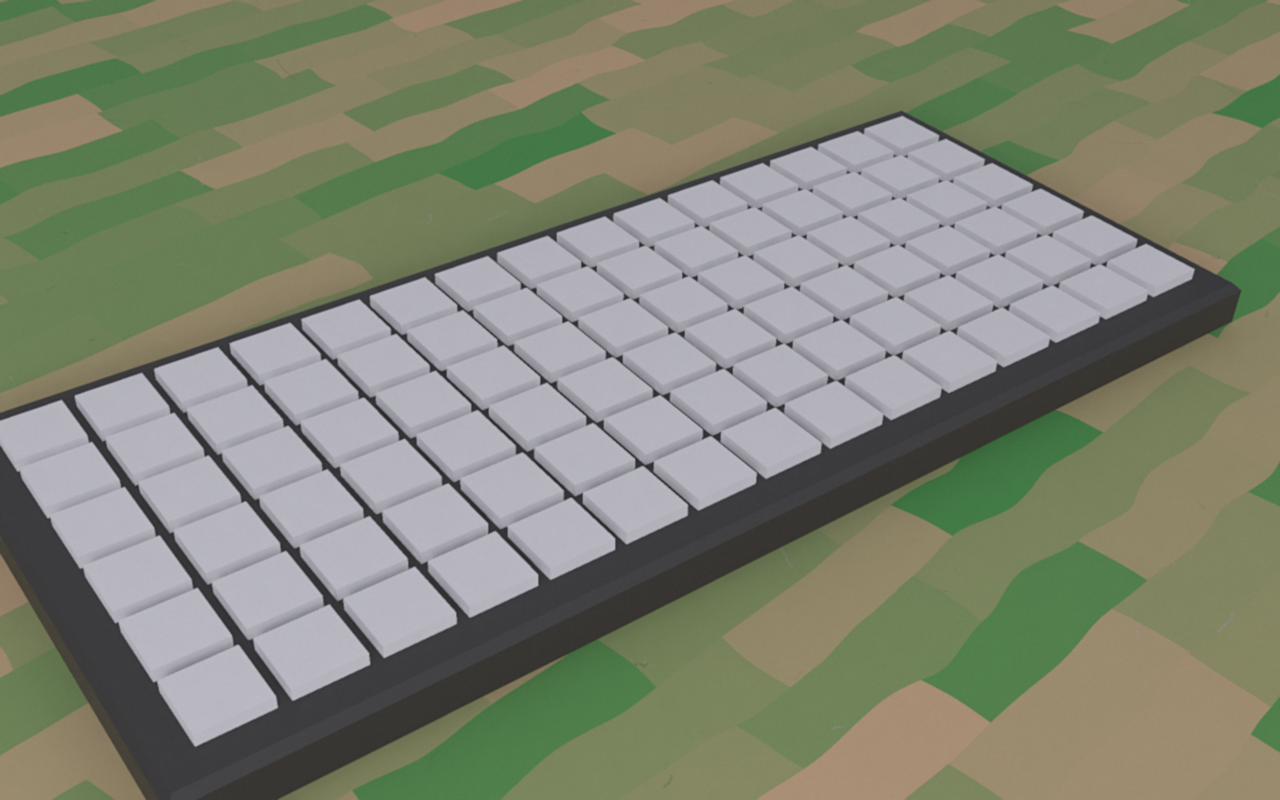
how far away is the point at (x=819, y=226) from the camera in this shot
Answer in millimetres.
429 mm
What's the straight distance from the point at (x=114, y=308) over to the keyboard at pixel (x=549, y=442) in millimetres?
144 mm
Farther one, the keyboard at pixel (x=549, y=442) or the point at (x=536, y=293)?
The point at (x=536, y=293)
Not the pixel distance, the real one: how far is the point at (x=420, y=511) from the point at (x=536, y=293) in millimetres?
93 mm
Say the depth of the point at (x=420, y=511). Answer in millimetres.
324 mm
Is the point at (x=114, y=308) located more distant from the camera compared to the point at (x=205, y=441)?
Yes
Report the depth value at the point at (x=751, y=596). Answer in millimetres.
330 mm
how far the point at (x=819, y=226) from the point at (x=205, y=441)
Answer in millimetres.
179 mm
